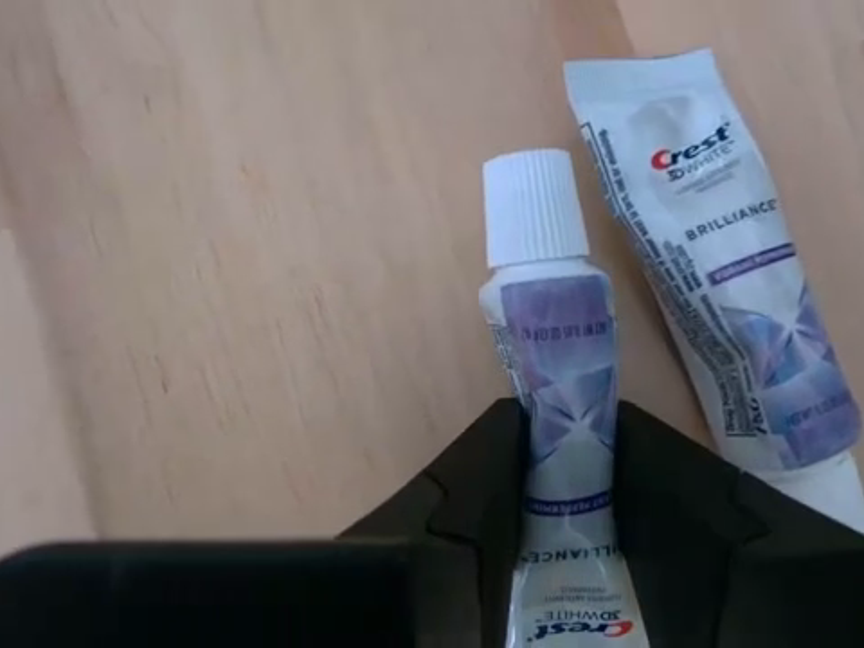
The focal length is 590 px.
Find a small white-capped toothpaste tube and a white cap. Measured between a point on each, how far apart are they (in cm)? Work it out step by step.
Small white-capped toothpaste tube: at (690, 188), depth: about 10.4 cm
White cap: at (537, 233), depth: about 9.1 cm
Difference across the image: about 3.0 cm
Depth difference = 10.4 - 9.1 = 1.3 cm
Total distance = sqrt(difference across the image^2 + depth difference^2) = sqrt(3.0^2 + 1.3^2) = 3.3 cm
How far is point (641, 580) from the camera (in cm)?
8.5
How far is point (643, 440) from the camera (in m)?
0.09
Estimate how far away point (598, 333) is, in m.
0.09
